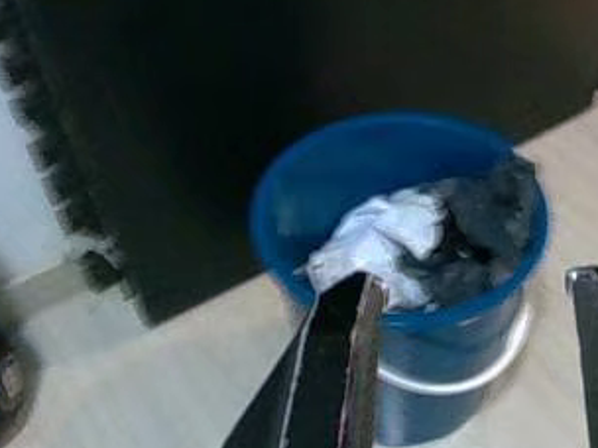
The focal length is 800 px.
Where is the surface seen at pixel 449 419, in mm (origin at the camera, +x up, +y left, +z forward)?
(-217, -167, 899)

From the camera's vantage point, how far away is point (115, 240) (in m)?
0.96

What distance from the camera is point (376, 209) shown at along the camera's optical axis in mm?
957

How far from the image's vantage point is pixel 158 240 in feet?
3.24

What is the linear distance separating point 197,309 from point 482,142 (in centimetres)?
44.9

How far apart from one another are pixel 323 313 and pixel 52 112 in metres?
0.83

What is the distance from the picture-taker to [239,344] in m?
1.06

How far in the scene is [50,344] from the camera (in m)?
1.08

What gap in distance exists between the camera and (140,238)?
970 mm

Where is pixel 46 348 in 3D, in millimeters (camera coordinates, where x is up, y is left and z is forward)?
(-152, 308, 1075)

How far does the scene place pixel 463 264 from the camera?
88.9cm

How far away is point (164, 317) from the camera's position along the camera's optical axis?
1.08m

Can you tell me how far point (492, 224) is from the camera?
84.1cm

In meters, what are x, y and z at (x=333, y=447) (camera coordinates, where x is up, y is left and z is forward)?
(-0.020, -0.003, 0.076)

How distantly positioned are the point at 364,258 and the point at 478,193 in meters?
0.15

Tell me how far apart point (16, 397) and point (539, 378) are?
1.988 feet
